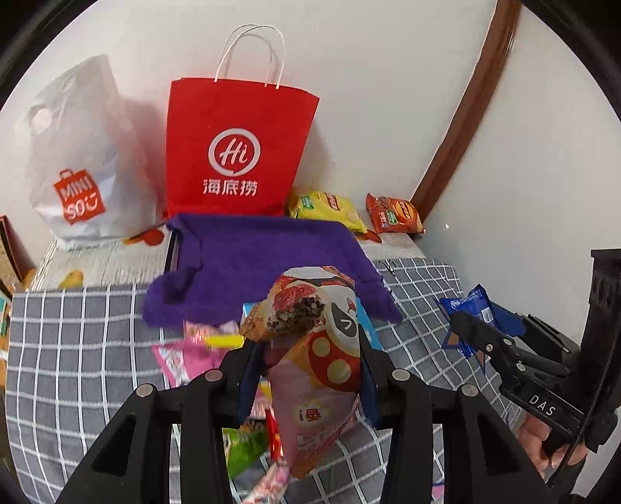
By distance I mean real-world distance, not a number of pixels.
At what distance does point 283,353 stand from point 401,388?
0.047 meters

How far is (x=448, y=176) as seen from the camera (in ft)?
1.937

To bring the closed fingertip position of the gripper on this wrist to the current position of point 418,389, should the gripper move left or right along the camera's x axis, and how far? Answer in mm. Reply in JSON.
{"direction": "right", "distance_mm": 38}

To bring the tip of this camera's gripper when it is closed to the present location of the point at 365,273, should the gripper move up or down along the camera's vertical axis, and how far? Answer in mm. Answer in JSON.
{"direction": "up", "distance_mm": 29}

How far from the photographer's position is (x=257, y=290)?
1.148 ft

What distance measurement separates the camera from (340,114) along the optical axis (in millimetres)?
434

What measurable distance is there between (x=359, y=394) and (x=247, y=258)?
336 mm

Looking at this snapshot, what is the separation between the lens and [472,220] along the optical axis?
21.39 inches

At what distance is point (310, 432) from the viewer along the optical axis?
0.079 m

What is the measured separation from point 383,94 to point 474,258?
1.603ft

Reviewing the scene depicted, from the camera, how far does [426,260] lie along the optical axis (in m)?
0.548

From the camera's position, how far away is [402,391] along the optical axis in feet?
0.216

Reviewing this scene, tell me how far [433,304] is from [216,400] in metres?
0.476

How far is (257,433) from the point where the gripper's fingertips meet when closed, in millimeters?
131

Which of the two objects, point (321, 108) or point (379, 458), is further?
point (321, 108)

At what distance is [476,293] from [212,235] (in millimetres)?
399

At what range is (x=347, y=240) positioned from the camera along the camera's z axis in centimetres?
47.2

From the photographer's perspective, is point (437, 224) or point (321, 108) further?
point (437, 224)

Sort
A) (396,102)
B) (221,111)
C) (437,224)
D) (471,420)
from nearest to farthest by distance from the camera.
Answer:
(471,420)
(221,111)
(396,102)
(437,224)

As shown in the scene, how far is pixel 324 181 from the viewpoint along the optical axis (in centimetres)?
56.1

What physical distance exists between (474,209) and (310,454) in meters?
0.696

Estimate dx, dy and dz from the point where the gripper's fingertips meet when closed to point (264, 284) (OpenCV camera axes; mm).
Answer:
(-64, -12, 231)

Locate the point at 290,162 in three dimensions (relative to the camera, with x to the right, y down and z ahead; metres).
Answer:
(-0.025, -0.183, 0.378)

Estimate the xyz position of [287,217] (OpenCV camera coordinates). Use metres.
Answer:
(-0.035, -0.101, 0.454)

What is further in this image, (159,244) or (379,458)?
(159,244)

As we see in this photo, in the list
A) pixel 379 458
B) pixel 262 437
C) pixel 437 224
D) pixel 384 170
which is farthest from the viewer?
pixel 437 224

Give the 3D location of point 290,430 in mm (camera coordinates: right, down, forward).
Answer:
(-6, 65, 81)
